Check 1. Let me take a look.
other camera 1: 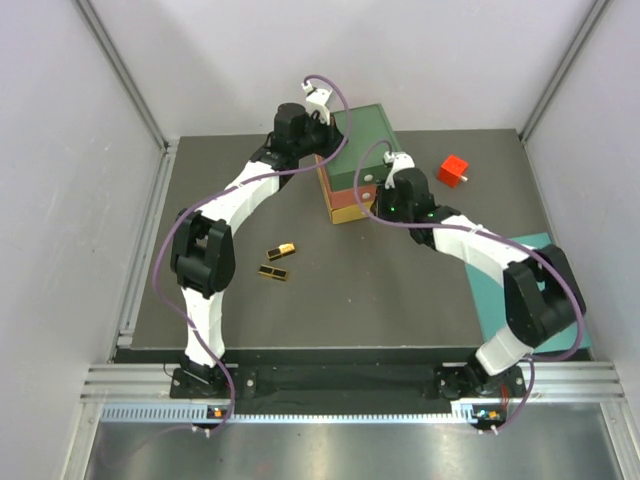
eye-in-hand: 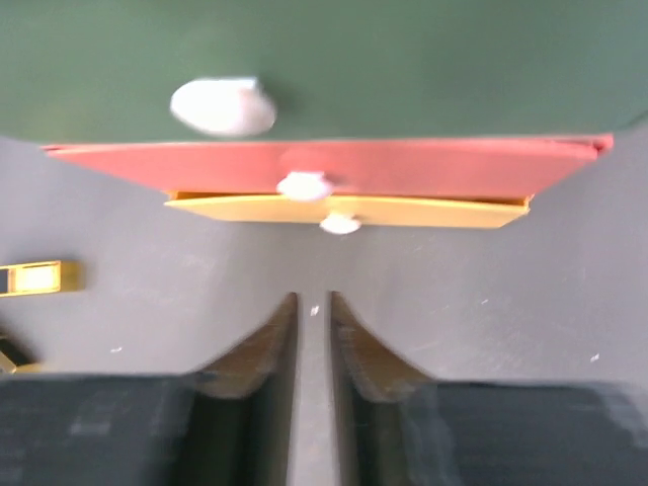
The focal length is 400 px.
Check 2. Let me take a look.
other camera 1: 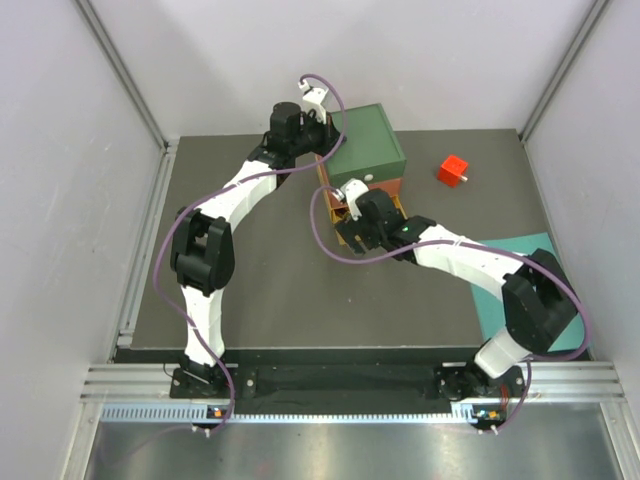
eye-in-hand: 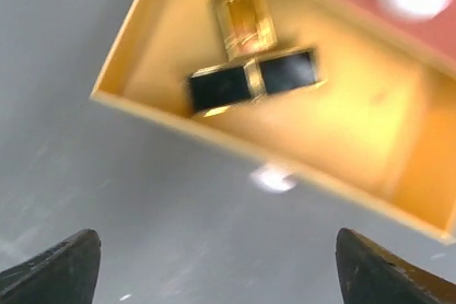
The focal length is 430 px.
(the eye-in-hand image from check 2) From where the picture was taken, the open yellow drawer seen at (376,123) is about 0.268 metres away.
